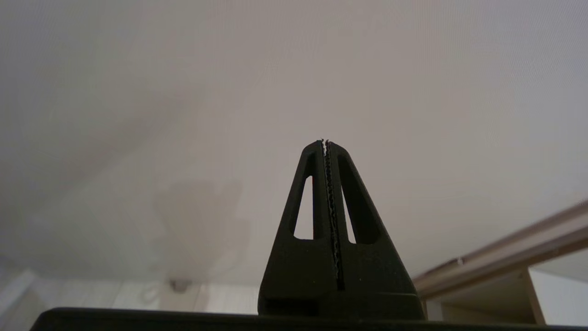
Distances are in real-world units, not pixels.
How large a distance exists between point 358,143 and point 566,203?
330 millimetres

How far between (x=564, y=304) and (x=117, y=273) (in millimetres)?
903

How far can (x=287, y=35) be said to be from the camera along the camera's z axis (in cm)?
19.5

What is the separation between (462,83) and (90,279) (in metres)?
0.877

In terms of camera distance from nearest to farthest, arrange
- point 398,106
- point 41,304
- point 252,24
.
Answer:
1. point 252,24
2. point 398,106
3. point 41,304

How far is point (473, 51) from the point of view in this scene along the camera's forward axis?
0.692ft

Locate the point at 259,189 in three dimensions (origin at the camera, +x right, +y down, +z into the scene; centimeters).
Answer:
(-4.5, 2.8, 36.2)

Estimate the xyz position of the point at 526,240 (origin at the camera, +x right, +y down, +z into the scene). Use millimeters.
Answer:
(390, 126, 501)

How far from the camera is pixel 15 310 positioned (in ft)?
2.212

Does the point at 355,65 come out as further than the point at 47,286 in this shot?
No

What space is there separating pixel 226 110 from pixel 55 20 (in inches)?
5.04

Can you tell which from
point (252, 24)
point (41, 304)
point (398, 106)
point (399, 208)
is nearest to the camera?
point (252, 24)

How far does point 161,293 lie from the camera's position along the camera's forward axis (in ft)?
2.438

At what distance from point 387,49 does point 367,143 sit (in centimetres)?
10.0

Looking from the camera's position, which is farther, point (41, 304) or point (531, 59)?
point (41, 304)

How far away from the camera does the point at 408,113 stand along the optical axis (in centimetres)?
25.7

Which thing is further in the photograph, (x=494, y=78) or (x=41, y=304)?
(x=41, y=304)

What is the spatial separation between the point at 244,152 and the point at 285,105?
0.289 feet

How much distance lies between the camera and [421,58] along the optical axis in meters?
0.214

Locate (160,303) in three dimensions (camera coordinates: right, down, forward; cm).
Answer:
(-34.1, 34.3, 73.5)

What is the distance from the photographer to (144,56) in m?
0.214

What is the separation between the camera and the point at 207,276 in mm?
713

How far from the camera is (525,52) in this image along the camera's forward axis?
213mm
